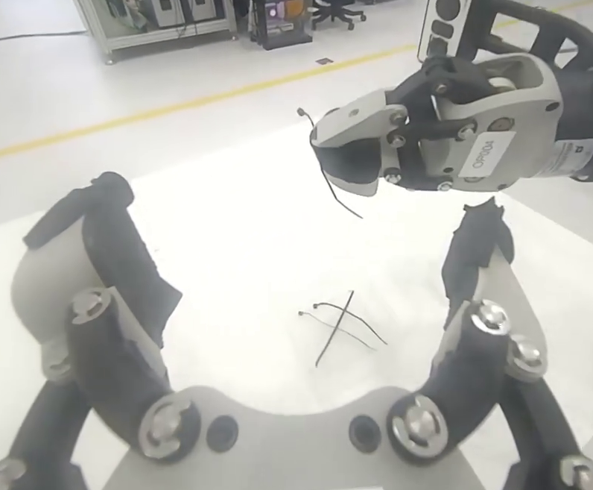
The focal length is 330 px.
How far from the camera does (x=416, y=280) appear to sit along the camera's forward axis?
0.403m

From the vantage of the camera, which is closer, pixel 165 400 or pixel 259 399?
pixel 165 400

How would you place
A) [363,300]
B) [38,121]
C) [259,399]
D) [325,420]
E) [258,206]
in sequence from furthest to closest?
[38,121] → [258,206] → [363,300] → [259,399] → [325,420]

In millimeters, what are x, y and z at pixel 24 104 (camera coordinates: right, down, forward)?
(-1907, -1001, 2234)

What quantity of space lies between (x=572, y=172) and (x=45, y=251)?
236 mm

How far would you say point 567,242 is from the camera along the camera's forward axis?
423 mm

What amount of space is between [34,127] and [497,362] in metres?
2.702

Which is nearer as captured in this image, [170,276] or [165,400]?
[165,400]

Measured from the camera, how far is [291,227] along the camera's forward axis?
0.467 m

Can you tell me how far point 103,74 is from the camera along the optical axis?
98.47 inches

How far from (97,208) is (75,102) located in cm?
277.7

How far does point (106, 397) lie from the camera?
6.8 cm

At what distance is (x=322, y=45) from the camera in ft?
8.985

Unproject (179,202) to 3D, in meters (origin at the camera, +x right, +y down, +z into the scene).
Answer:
(-0.180, -0.070, 0.510)

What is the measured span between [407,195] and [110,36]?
3.168m

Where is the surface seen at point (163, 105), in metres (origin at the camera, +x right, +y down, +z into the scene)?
(-0.893, -0.948, 2.126)

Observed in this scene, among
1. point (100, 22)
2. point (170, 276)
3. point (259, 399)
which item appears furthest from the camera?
point (100, 22)

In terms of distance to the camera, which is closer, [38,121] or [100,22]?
[38,121]

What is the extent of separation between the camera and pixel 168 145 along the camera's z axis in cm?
183.0

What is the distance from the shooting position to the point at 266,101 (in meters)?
2.121

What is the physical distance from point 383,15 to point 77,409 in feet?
13.697

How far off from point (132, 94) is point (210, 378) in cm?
250.9

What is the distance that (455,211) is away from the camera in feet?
1.547
